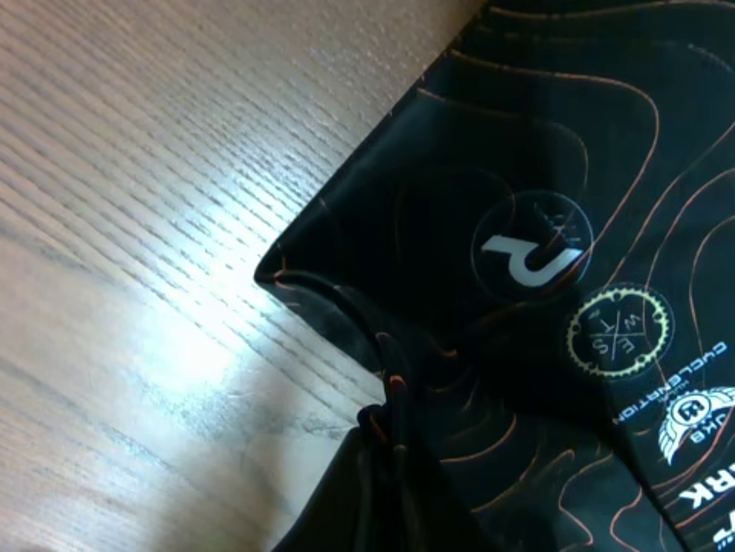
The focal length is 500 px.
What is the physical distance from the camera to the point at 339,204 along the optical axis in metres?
0.181

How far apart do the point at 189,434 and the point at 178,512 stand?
0.051 m

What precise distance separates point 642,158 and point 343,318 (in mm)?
121

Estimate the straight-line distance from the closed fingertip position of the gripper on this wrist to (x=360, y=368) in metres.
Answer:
0.115

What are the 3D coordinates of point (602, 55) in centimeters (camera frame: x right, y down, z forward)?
(7.4, -6.9, 15.2)

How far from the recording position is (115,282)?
20.1 cm

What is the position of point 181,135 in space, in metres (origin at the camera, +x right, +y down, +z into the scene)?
(-0.065, -0.049, 0.176)

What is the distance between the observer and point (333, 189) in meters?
0.180

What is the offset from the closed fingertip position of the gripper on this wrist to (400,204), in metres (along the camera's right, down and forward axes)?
(0.009, -0.059, 0.082)

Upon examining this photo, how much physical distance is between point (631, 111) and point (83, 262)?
207mm

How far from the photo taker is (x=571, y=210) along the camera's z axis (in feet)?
0.566

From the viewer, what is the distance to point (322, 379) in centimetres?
21.3

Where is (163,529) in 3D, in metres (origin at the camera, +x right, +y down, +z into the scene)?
(-0.104, 0.129, 0.254)

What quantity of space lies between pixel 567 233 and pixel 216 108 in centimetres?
13.0

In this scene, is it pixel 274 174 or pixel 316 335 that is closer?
pixel 274 174

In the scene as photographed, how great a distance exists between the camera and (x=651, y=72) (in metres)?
0.153

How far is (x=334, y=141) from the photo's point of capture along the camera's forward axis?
0.571 feet

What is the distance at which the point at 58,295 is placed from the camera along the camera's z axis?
0.204 meters

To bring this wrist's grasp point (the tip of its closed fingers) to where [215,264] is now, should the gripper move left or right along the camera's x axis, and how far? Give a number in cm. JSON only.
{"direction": "left", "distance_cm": 6.2}

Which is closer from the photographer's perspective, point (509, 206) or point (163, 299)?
point (509, 206)

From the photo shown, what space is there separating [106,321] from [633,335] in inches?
8.33

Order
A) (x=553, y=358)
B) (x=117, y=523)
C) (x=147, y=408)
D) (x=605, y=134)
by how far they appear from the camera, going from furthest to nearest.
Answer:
(x=117, y=523) > (x=147, y=408) > (x=553, y=358) > (x=605, y=134)

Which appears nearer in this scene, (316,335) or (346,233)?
(346,233)

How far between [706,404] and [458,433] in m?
0.104

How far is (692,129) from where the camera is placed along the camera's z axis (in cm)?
16.0

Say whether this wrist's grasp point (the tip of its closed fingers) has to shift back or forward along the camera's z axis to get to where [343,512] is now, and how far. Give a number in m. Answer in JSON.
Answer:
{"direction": "back", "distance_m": 0.033}

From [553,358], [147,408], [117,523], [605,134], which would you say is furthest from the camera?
[117,523]
